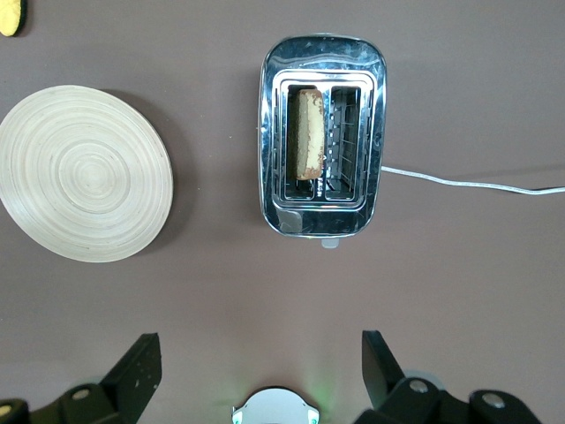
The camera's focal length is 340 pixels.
toaster in frame = 1.
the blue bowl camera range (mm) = No blue bowl visible.
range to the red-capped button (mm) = Not in this picture.
plate (x, y) = x=84, y=173
